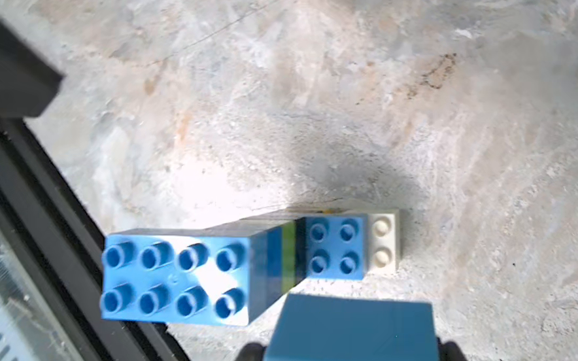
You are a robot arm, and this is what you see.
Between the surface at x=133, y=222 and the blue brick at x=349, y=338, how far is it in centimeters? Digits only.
28.9
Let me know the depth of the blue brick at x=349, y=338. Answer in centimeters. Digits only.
8.9
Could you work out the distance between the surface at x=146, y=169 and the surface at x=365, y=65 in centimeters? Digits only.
17.8
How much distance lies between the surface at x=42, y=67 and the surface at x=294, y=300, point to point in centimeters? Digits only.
10.6
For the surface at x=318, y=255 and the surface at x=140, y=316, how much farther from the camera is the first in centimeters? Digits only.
5.8
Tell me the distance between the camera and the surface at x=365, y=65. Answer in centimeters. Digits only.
29.2
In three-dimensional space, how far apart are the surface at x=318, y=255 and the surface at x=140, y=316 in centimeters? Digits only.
9.4
